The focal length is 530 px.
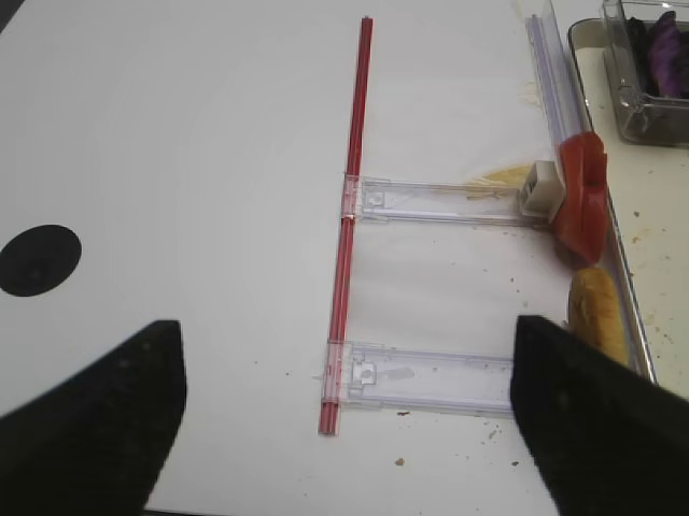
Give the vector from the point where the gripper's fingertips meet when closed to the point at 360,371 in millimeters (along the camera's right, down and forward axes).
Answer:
(8, 60, 212)

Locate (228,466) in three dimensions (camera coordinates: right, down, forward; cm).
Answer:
(-6.7, 13.4, 30.5)

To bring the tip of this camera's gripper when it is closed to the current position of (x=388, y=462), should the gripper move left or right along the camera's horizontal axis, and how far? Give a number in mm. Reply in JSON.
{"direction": "right", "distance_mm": 23}

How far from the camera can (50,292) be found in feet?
1.212

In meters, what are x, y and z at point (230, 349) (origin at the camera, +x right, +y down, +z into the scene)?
(-0.075, 0.076, 0.343)

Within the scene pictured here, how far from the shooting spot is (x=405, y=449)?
0.308m

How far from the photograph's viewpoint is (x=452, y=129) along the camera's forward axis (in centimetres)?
44.5

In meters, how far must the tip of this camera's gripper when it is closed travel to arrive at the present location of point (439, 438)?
0.218

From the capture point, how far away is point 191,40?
0.518 metres

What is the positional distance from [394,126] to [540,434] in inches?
14.44

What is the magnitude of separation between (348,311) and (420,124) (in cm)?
18.4

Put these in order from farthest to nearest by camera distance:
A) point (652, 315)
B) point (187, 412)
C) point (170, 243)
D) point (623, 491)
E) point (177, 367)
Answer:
point (170, 243) → point (652, 315) → point (187, 412) → point (177, 367) → point (623, 491)

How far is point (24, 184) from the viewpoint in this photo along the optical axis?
0.423 m

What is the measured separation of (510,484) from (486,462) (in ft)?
0.054

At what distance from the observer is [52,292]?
0.369 metres

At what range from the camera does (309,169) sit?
425 millimetres

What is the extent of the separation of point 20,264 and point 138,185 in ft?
0.326

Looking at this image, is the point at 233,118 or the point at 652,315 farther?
the point at 233,118

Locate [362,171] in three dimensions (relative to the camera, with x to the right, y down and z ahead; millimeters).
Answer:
(13, -49, 422)

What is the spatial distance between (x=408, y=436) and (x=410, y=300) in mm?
88

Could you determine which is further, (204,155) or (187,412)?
(204,155)

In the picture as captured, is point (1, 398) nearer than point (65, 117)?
Yes

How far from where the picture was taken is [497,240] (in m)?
0.384

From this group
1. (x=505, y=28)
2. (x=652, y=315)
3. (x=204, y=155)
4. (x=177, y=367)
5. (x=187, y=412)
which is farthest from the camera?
(x=505, y=28)

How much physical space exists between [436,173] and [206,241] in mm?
186

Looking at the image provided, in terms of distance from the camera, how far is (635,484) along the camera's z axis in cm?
7.4

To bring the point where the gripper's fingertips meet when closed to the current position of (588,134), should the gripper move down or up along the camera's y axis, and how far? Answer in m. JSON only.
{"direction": "up", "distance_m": 0.093}
